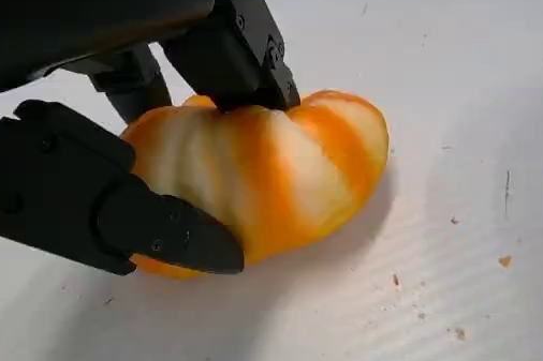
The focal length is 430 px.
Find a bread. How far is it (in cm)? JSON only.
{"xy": [291, 175], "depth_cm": 13.4}
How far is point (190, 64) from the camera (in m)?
0.133
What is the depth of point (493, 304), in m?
0.128
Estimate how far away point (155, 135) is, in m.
0.138
